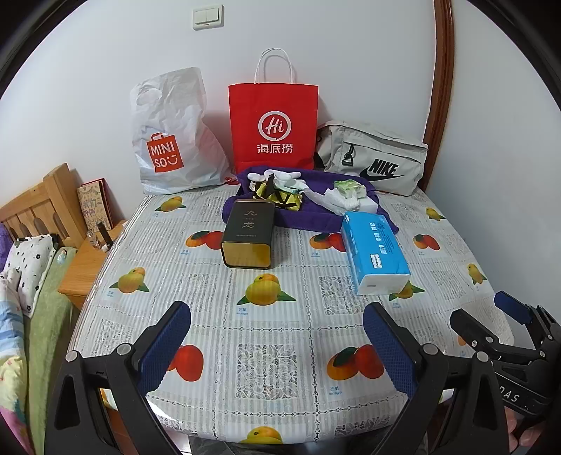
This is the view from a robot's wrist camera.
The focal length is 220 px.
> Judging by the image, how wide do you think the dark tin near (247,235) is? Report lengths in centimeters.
7.8 cm
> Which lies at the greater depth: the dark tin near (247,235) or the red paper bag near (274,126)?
the red paper bag
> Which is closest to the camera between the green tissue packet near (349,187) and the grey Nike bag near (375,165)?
the green tissue packet
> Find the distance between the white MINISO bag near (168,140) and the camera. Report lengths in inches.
16.0 in
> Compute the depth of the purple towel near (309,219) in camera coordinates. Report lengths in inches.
16.8 in
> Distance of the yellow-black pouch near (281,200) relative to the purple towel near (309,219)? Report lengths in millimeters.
91 mm
